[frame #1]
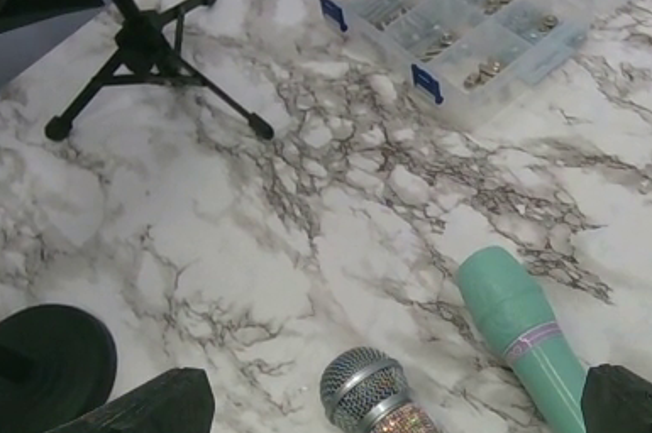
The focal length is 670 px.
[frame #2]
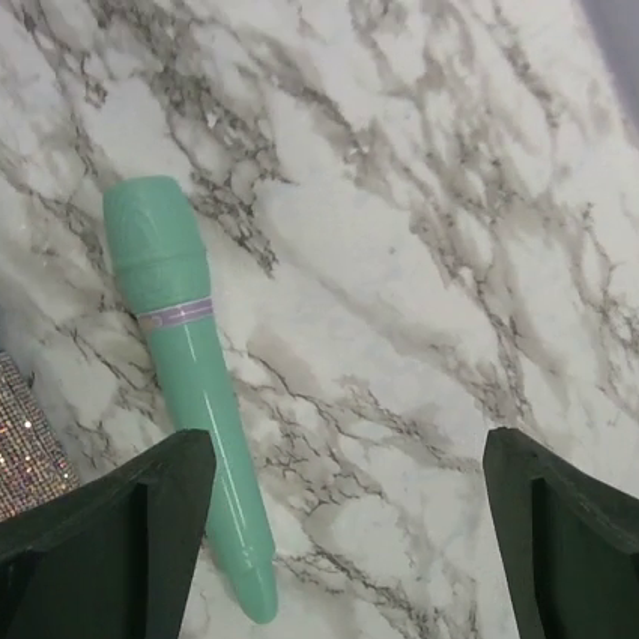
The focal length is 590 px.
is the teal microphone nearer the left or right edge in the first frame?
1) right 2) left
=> 1
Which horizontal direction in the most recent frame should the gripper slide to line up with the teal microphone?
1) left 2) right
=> 1
